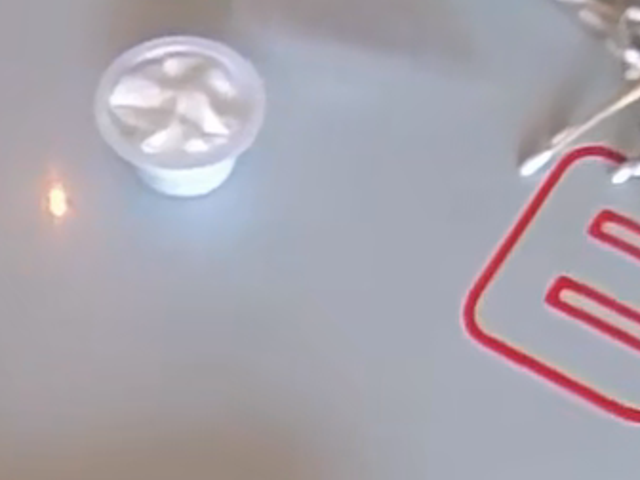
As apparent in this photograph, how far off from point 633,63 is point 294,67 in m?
0.12

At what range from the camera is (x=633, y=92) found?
17.82 inches

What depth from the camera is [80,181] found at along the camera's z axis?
460mm

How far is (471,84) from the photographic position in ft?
1.52

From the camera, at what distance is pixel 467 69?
0.47 metres

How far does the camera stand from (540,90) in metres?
0.47

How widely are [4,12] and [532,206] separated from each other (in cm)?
21.1

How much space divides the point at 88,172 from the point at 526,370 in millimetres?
167

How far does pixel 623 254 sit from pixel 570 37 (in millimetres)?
92

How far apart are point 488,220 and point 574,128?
48 mm

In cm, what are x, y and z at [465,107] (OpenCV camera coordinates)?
(4.9, -4.5, 45.8)

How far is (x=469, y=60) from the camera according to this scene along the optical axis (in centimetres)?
47.1

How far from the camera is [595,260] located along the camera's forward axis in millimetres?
434

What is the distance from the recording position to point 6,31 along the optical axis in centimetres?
49.7

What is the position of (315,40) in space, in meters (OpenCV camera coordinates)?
(-0.002, -0.071, 0.479)

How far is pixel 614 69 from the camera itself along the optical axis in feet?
1.59

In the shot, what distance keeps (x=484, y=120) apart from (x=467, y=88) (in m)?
0.01

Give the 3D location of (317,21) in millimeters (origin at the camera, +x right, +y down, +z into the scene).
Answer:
(-1, -79, 487)
